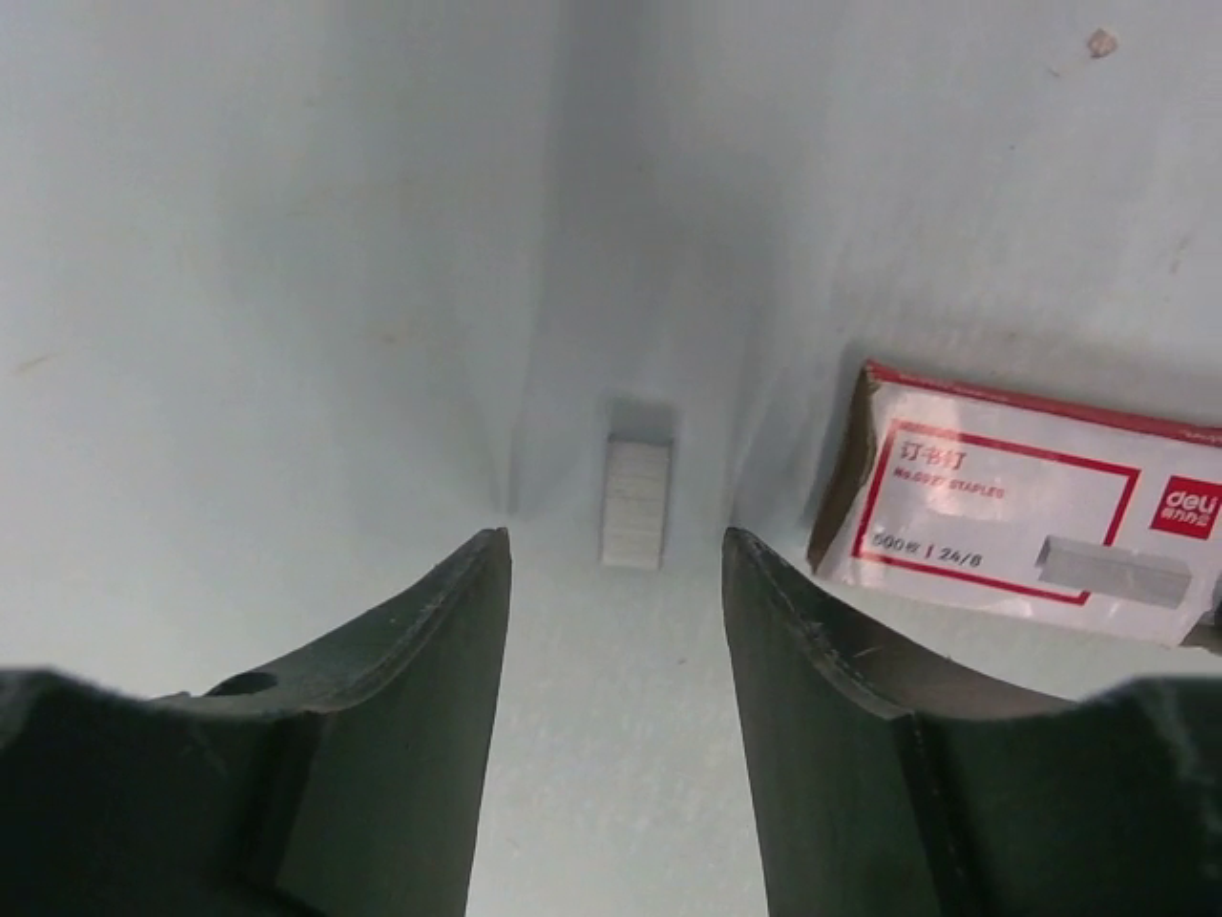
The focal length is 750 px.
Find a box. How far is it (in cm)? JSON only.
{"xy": [982, 497], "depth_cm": 13.0}
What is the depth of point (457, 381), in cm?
15.1
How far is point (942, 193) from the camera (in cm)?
12.5
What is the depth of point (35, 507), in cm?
17.6
